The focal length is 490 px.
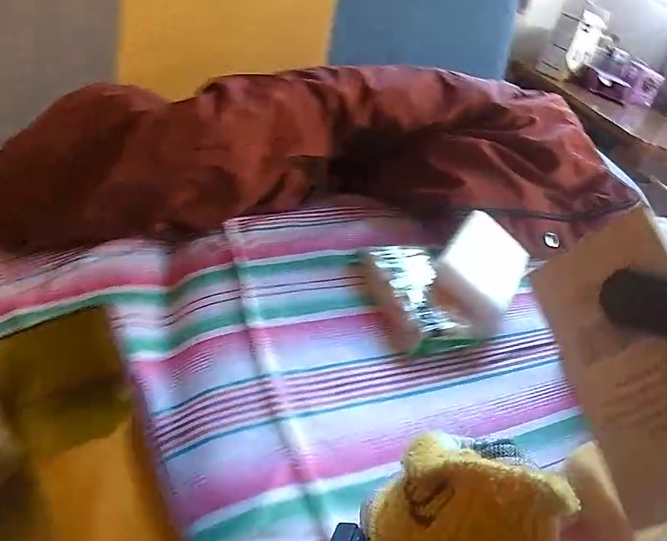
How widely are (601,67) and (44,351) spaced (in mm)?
1434

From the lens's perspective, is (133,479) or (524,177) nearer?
(133,479)

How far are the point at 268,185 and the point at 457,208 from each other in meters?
0.153

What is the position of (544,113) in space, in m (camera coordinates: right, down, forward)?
(0.196, -0.168, 0.445)

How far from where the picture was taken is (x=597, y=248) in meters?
0.152

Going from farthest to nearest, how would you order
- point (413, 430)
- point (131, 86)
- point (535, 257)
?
1. point (535, 257)
2. point (131, 86)
3. point (413, 430)

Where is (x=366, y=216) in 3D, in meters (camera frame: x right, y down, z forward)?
(0.027, -0.047, 0.424)

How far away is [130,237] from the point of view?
36.6cm

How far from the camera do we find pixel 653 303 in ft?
0.411

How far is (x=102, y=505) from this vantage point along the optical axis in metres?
0.201

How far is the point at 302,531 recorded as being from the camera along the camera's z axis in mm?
199

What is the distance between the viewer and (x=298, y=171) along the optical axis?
1.314 ft

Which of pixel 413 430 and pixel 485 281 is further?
pixel 485 281

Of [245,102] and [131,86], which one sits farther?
[131,86]

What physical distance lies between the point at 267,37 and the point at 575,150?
0.598 metres

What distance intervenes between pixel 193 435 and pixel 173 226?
0.178 metres

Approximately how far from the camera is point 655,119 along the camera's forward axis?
1.115 m

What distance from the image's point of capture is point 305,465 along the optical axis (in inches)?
8.95

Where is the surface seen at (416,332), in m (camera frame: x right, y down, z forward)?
(0.051, 0.038, 0.297)

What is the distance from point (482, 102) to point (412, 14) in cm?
54.3

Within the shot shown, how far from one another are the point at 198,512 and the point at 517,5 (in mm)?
1072

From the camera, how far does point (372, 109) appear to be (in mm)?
401

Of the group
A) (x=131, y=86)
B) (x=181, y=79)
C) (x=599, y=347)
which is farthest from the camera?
(x=181, y=79)
